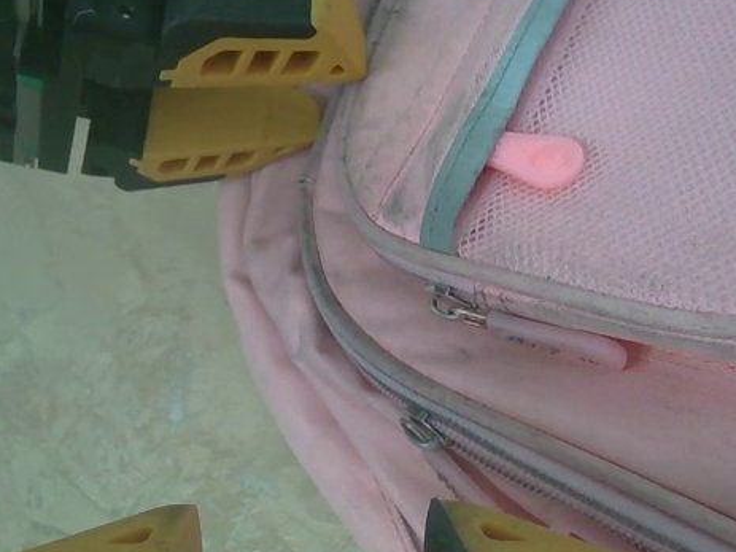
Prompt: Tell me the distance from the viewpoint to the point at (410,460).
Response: roughly 16.8 cm

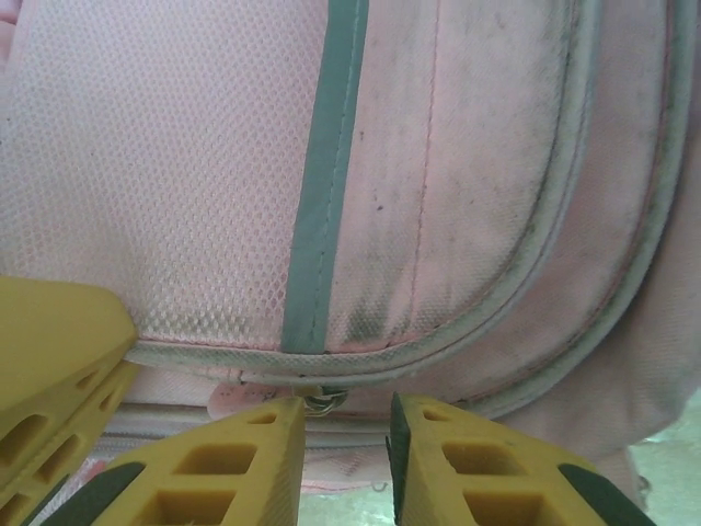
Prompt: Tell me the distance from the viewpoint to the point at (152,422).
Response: roughly 11.6 cm

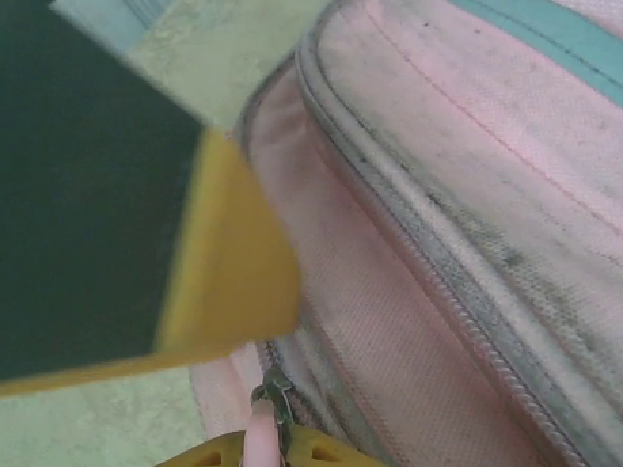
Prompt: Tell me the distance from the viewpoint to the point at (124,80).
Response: roughly 7.7 cm

